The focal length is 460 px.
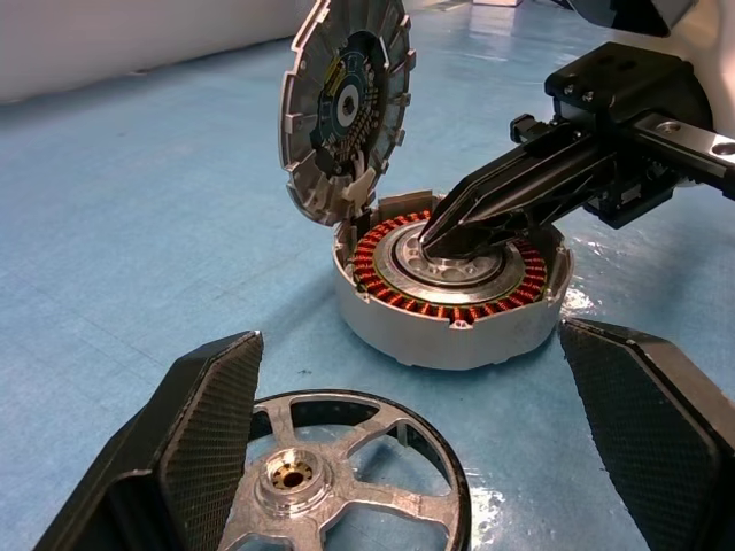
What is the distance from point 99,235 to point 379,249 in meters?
0.17

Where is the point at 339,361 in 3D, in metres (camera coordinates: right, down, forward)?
(-0.011, 0.031, 0.178)

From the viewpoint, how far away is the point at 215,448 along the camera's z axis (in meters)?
0.08

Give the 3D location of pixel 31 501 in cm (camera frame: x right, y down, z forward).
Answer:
(-10.0, 6.5, 13.4)

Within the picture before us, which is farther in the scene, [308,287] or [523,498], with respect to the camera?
[308,287]

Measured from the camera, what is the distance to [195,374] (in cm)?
7.8

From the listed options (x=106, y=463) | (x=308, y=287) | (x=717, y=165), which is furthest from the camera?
(x=308, y=287)

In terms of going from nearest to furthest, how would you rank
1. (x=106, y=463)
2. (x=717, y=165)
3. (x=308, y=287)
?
(x=106, y=463), (x=717, y=165), (x=308, y=287)

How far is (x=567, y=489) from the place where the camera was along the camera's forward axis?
137 millimetres

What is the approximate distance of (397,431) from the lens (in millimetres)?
138

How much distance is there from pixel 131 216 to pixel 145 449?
0.24m

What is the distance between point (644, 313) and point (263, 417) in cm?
17.0

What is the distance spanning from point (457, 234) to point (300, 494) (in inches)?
4.23

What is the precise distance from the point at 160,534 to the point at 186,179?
28.0cm

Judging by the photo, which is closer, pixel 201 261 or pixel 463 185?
pixel 463 185

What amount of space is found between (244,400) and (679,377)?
79 millimetres

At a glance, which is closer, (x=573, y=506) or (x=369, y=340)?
(x=573, y=506)

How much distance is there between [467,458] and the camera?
0.14 meters

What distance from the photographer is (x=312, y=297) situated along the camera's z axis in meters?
0.21

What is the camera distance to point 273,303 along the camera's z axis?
20.2 cm

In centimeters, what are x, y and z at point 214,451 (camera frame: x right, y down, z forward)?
(-2.6, 2.9, 7.7)

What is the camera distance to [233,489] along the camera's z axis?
0.286ft

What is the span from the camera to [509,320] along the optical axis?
0.501 feet
